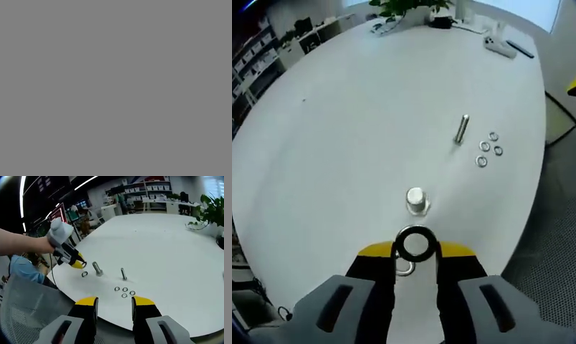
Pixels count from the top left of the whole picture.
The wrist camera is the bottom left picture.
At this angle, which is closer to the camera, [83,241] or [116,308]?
[116,308]

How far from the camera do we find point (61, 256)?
0.257 metres

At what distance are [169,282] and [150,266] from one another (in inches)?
4.30

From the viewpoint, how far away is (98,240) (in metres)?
0.681

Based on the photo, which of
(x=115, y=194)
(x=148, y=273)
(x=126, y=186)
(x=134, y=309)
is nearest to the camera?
(x=134, y=309)

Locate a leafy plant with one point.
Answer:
(215,212)

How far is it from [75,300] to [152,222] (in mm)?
806

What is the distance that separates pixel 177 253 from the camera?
33.4cm

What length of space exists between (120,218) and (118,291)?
0.979m

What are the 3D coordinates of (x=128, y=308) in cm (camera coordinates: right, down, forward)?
(5.1, 14.8, 23.5)

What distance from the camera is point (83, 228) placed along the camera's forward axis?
105.06 inches

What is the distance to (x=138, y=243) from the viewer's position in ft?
1.570

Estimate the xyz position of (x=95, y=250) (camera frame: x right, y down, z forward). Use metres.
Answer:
(-0.106, -0.063, 0.561)

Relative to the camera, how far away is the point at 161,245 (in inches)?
16.32

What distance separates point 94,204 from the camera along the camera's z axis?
4873mm

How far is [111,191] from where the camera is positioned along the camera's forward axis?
3.300 metres

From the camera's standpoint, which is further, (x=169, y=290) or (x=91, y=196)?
(x=91, y=196)

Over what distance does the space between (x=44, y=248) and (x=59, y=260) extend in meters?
0.388
